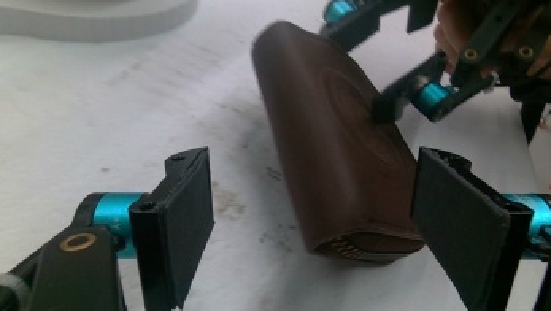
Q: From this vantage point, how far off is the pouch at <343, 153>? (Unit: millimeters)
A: 125 mm.
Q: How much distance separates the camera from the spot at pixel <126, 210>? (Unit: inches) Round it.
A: 3 in.
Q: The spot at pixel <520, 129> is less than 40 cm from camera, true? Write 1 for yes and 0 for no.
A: 1
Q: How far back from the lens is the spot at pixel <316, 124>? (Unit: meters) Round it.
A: 0.13 m.
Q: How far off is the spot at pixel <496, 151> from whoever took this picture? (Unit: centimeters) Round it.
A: 25 cm.
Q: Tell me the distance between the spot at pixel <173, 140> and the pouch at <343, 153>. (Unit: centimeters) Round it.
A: 9 cm.
